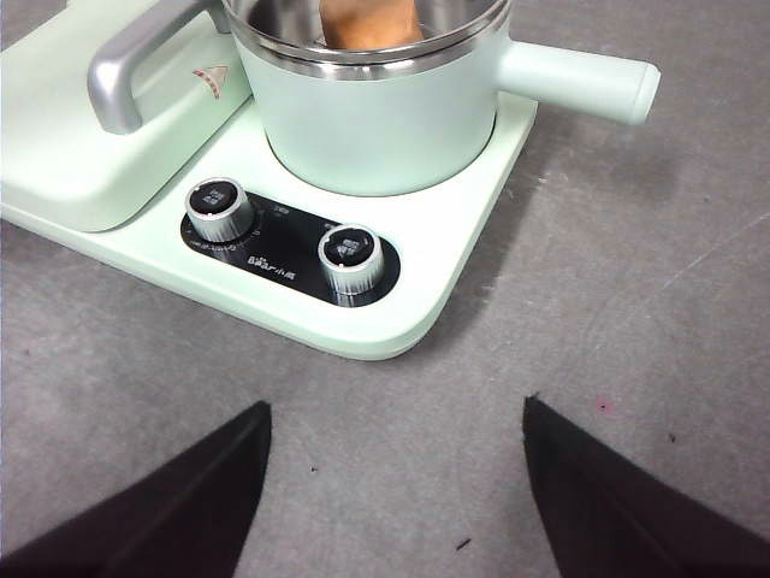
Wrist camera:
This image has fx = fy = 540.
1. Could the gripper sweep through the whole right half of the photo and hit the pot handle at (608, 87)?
Yes.
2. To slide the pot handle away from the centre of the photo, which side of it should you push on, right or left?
Left.
